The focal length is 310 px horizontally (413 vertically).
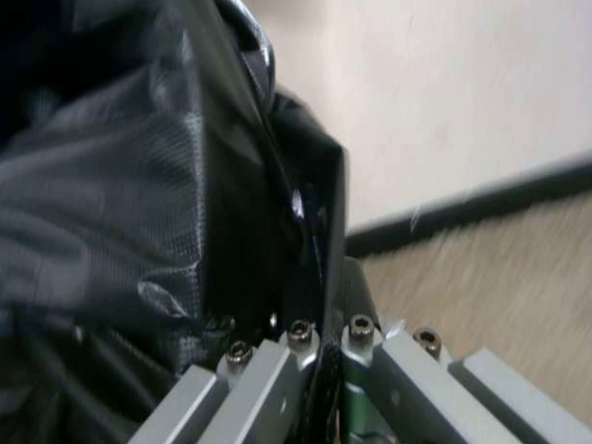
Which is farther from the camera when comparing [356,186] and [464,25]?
[356,186]

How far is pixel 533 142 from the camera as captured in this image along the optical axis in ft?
1.400

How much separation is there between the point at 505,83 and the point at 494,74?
2.1 cm

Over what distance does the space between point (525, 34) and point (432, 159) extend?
148 millimetres

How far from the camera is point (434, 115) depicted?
1.341 feet

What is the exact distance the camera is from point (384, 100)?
15.81 inches

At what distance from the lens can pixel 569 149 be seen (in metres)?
0.431

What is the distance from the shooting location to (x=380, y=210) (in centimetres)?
50.4

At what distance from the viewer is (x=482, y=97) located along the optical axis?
1.290ft

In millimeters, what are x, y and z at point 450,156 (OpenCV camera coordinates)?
(219, -70, 443)

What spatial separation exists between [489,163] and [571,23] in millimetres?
146

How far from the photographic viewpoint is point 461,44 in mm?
359

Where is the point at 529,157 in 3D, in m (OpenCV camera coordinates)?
(0.331, -0.069, 0.440)

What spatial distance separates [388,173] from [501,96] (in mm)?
155

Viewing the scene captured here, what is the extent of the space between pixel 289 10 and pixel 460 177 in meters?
0.304

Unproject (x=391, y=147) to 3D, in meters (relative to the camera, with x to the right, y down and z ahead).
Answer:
(0.134, -0.079, 0.438)

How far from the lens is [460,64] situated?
1.217 ft

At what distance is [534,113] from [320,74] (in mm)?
282

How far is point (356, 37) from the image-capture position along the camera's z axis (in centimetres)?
36.0
